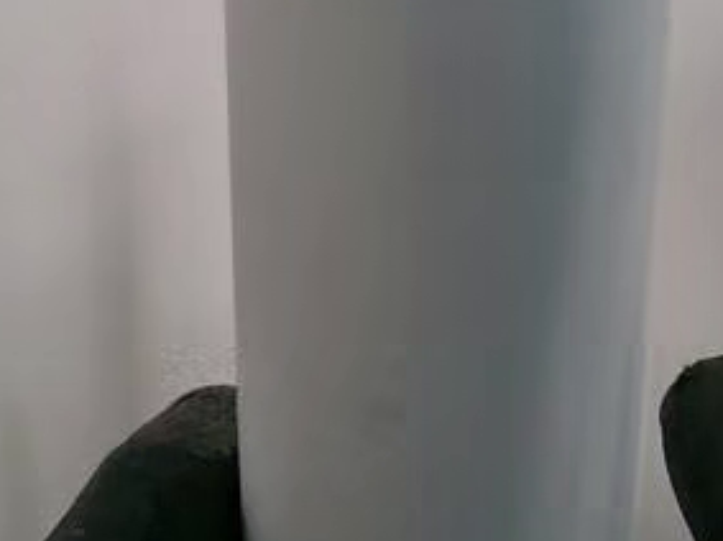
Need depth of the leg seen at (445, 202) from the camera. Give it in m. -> 0.07 m
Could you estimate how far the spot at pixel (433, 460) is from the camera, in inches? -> 3 in
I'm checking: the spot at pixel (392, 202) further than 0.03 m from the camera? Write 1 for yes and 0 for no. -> 1
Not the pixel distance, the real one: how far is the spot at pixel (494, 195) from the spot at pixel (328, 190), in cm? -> 1 cm
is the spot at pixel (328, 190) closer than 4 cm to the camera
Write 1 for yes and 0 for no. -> 0
